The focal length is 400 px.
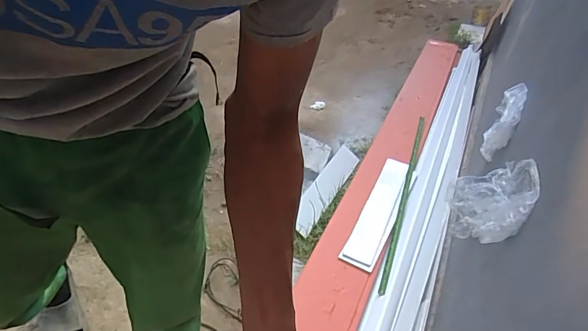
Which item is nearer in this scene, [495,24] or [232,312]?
[232,312]

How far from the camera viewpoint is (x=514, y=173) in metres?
0.886

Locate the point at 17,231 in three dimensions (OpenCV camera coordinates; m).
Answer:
(-0.426, 0.102, 0.624)

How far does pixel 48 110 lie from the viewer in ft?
1.198

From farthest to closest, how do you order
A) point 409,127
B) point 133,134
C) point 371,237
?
point 409,127
point 371,237
point 133,134

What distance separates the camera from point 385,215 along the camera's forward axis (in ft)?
5.071

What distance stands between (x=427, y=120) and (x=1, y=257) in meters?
1.885

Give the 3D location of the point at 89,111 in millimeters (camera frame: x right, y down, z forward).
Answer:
(-218, -58, 431)

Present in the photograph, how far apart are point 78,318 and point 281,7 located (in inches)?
50.19

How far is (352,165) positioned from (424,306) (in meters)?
0.964

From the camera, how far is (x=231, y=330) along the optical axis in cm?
130.7

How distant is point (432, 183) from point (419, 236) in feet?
0.991

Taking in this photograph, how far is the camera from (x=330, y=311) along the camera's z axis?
3.983ft

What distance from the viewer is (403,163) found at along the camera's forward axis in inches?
71.05

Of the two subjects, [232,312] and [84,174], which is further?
[232,312]

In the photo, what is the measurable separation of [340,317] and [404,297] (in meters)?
0.204

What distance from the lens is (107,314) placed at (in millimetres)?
1283

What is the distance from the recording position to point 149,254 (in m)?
0.734

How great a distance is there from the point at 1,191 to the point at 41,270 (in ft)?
0.869

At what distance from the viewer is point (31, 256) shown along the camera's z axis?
0.674 m

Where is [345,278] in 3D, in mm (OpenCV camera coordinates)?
(164, 361, 1292)

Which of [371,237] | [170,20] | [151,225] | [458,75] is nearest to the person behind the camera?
[170,20]
